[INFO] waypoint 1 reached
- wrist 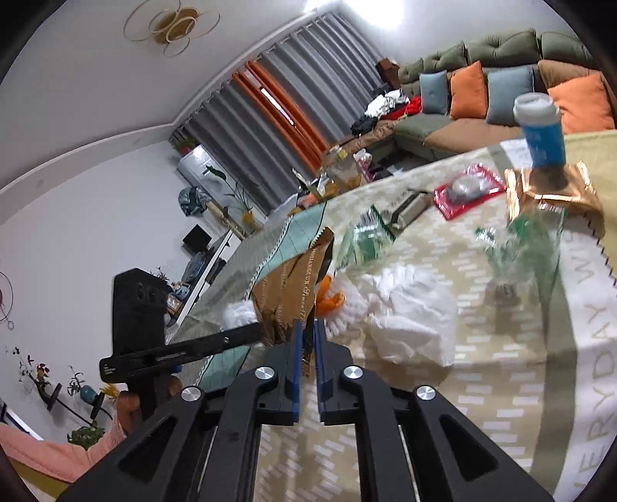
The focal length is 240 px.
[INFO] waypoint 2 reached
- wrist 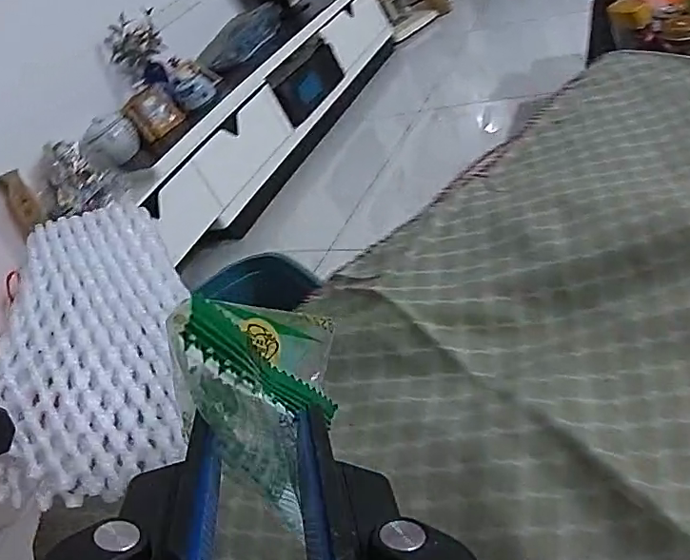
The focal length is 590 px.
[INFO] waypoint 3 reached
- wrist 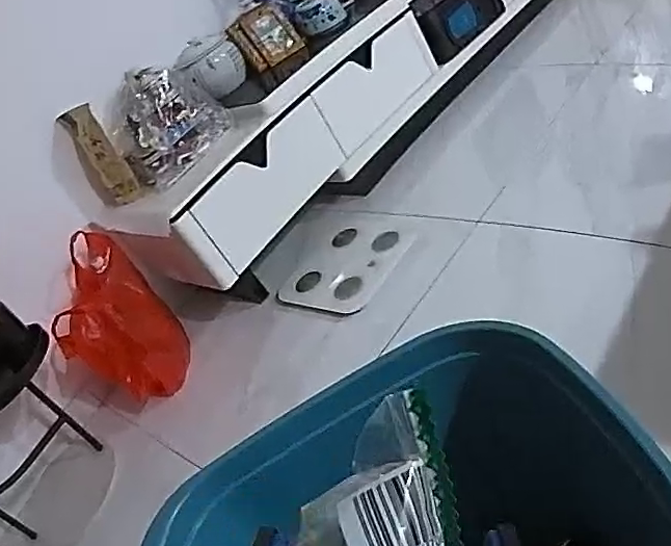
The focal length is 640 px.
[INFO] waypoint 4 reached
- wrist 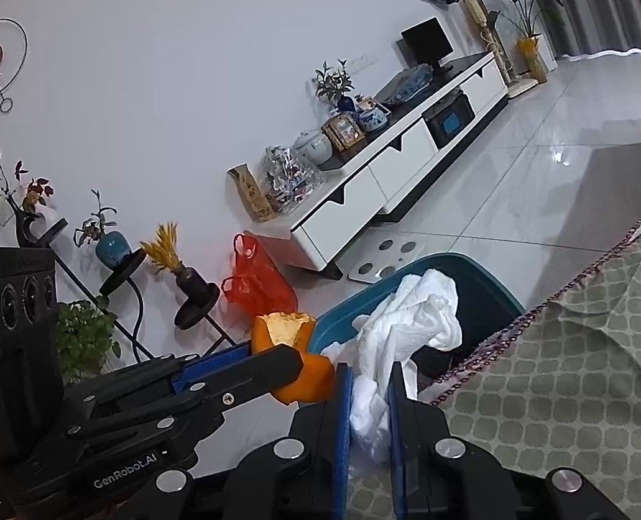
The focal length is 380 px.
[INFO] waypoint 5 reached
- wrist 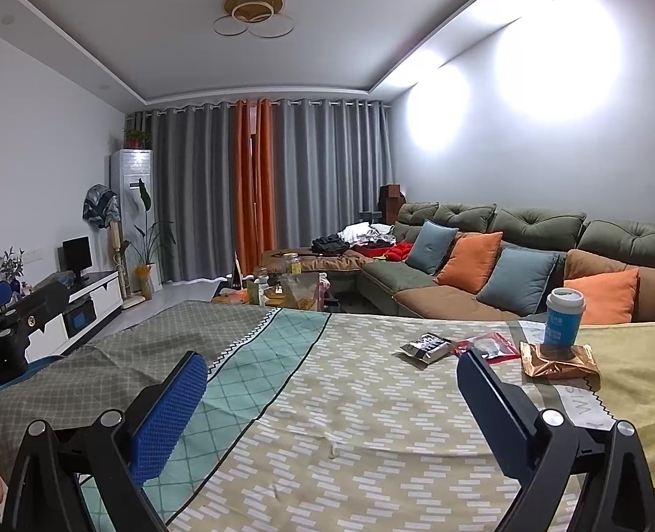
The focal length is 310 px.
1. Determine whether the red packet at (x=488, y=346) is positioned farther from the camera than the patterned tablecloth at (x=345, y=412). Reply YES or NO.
YES
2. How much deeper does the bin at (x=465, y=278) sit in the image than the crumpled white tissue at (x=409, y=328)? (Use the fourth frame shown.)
roughly 0.21 m
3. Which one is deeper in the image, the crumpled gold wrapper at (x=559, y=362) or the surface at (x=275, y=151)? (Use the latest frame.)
the surface at (x=275, y=151)
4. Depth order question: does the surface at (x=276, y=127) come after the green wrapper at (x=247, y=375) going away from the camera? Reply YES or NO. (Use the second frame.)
YES
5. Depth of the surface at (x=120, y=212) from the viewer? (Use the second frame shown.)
roughly 0.22 m
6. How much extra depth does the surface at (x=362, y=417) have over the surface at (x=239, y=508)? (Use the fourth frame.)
roughly 0.04 m
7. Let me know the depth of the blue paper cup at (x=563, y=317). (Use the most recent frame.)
roughly 0.30 m
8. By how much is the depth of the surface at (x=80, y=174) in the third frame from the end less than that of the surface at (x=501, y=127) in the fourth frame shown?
0.56 m
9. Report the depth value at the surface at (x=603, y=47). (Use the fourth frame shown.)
roughly 2.16 m
